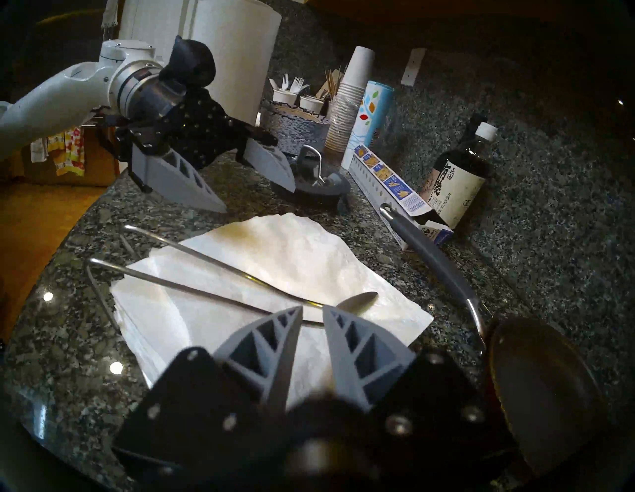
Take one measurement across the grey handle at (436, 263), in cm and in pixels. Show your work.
True size ≈ 15.7 cm
Opposite edges: (400, 214), (486, 332)
Apparent size = √((486 − 400)² + (332 − 214)²) = 146 px
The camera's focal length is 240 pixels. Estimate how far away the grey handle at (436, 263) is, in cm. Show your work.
Depth = focal length × true size / apparent size = 240 × 15.7 / 146 = 25.8 cm
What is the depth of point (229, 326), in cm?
14.0
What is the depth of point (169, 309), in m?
0.139
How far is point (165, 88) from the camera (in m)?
0.201
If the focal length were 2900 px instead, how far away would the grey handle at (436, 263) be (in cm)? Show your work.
Depth = focal length × true size / apparent size = 2900 × 15.7 / 146 = 311.8 cm
